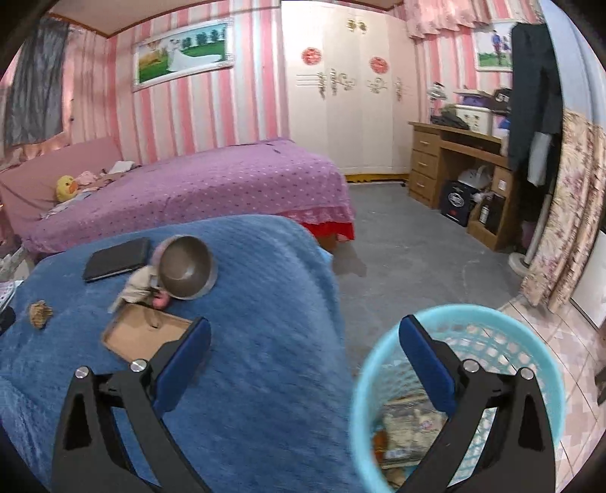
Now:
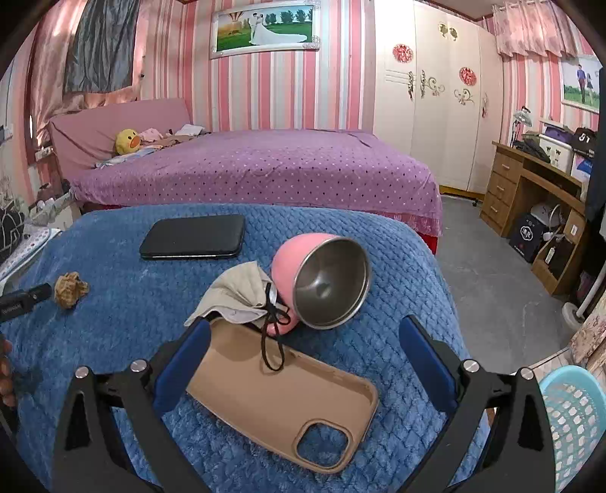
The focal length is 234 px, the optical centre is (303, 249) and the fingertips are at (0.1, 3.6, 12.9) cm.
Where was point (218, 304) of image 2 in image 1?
[124, 294]
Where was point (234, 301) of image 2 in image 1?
[133, 291]
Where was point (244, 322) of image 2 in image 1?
[137, 301]
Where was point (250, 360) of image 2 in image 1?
[143, 325]
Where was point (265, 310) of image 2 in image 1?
[149, 291]
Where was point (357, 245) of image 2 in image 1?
[199, 239]
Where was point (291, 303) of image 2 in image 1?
[162, 284]
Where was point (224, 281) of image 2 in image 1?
[130, 281]
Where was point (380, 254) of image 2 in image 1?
[235, 243]
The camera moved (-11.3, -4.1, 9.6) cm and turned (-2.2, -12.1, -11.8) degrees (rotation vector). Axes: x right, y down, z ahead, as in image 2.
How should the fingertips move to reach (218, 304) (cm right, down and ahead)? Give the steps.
Same point in image 1: (124, 294)
Lens distortion: large, but it mostly cancels out here
Without the rotation = (124, 294) rotated by (2.2, 12.1, 11.8) degrees = (189, 252)
Disparity in y = 252 - 304 = -52 px
Pixels from centre = 252 - 249 = 3 px
Depth = (focal length * move down - pixels from centre * move ahead) / disparity = (234 * (-4.1) - 3 * 9.6) / (-52) = (-959.4 - 28.8) / (-52) = -988.2 / (-52) = 19.0 cm
Right of the camera ~ -7.4 cm
Down from the camera ~ 4.8 cm
From the fingertips = (right, down, depth) - fingertips = (-7.4, 4.8, 19.0) - (0.1, 3.6, 12.9) = (-7.5, 1.2, 6.1) cm
Would closing now pinch that exact spot? no
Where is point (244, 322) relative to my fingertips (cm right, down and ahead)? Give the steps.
Same point in image 1: (137, 301)
Lens distortion: large, but it mostly cancels out here
Without the rotation = (137, 301) rotated by (2.2, 12.1, 11.8) degrees = (198, 260)
Disparity in y = 260 - 322 = -62 px
Pixels from centre = 260 - 249 = 11 px
Depth = (focal length * move down - pixels from centre * move ahead) / disparity = (234 * (-4.1) - 11 * 9.6) / (-62) = (-959.4 - 105.6) / (-62) = -1065 / (-62) = 17.2 cm
Right of the camera ~ -4.6 cm
Down from the camera ~ 5.7 cm
From the fingertips = (right, down, depth) - fingertips = (-4.6, 5.7, 17.2) - (0.1, 3.6, 12.9) = (-4.7, 2.1, 4.3) cm
Would closing now pinch that exact spot? no
